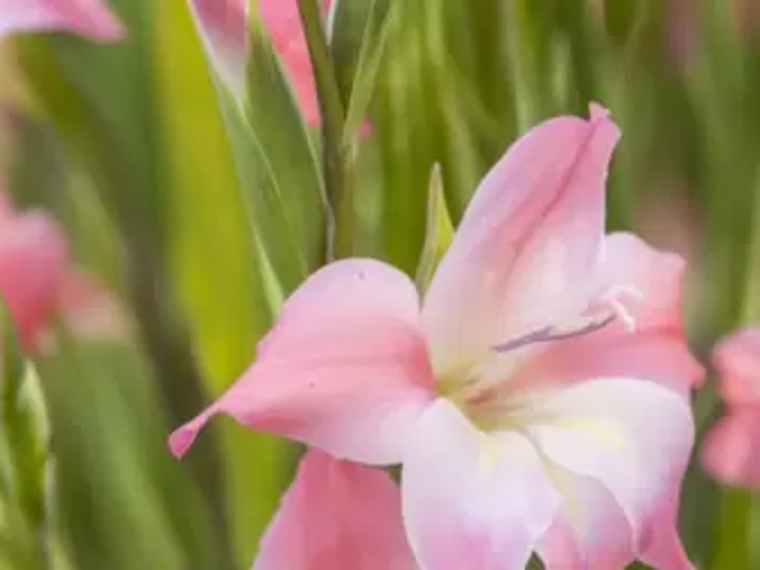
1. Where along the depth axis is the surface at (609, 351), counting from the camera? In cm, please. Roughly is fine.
Looks like 32 cm.
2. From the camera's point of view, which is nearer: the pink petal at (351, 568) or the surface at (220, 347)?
Closer: the pink petal at (351, 568)
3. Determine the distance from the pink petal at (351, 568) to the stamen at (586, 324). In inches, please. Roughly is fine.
Around 2 in, point to point.
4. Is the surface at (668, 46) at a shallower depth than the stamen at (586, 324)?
No
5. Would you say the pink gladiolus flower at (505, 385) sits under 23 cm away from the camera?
No
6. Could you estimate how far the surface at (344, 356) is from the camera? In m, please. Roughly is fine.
About 0.31 m.
